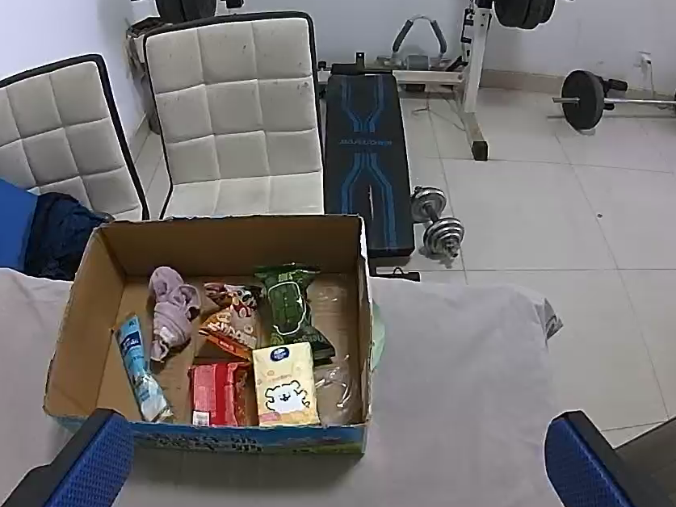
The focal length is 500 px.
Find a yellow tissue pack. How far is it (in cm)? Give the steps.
Location: (287, 383)
Edge pixels: (256, 389), (314, 382)
Size in pixels = √((314 - 256)² + (389 - 382)²) = 58 px
Actual size ≈ 6.1 cm
Distance = focal length · actual size / size in pixels = 500 · 6.1 / 58 = 52.6 cm
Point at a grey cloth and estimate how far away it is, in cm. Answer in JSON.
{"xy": [463, 450], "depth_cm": 49.7}
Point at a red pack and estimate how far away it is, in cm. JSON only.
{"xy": [216, 394], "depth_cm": 51.7}
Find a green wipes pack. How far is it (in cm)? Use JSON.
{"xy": [289, 301], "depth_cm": 55.8}
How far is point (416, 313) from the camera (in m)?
0.61
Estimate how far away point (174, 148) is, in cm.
115.3
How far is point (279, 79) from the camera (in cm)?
106.0
